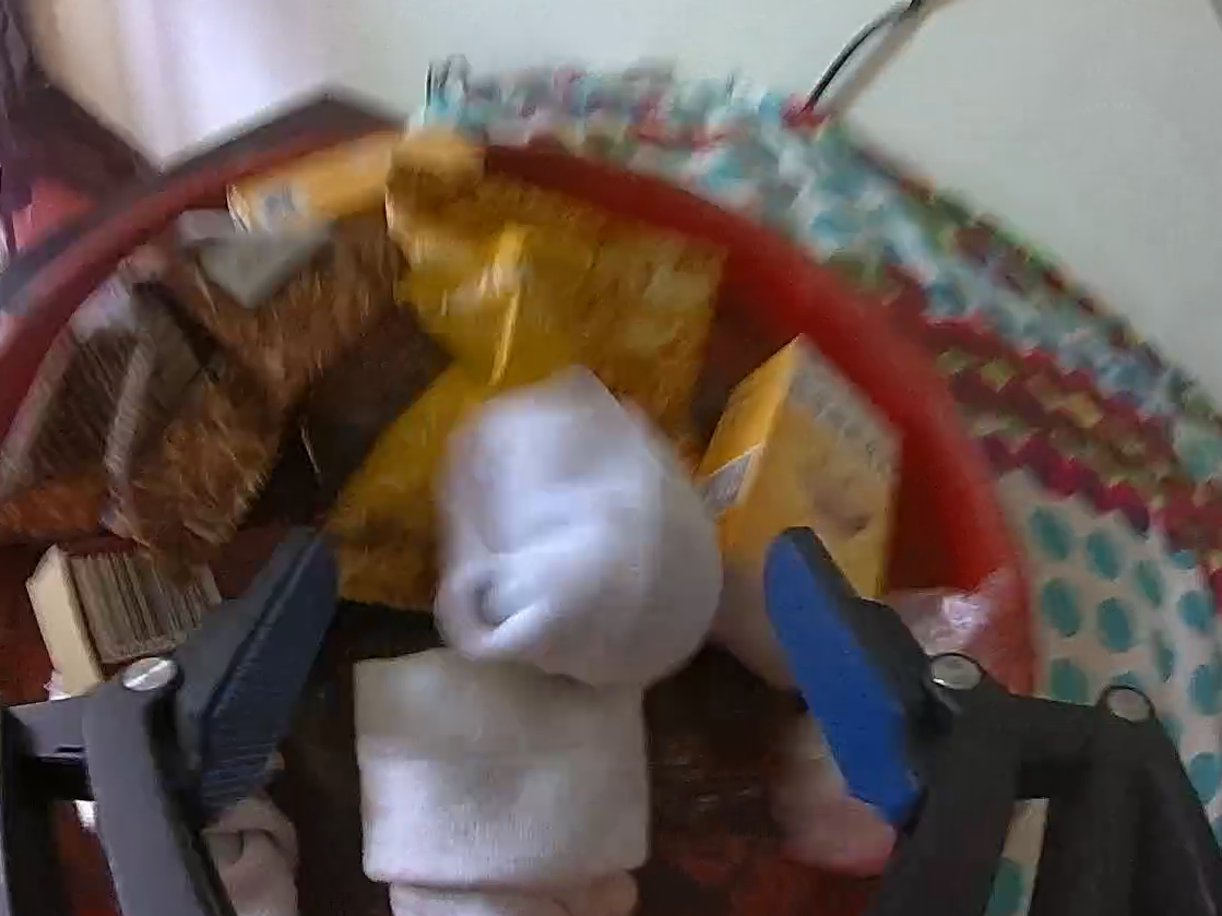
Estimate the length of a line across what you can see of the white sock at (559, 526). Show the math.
Actual size: about 5.5 cm
Endpoints: (444, 523), (713, 531)
Apparent size = sqrt((713 - 444)^2 + (531 - 523)^2) = 269 px
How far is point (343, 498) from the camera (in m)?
0.15
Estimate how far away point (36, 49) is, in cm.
146.2
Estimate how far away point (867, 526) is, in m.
0.16
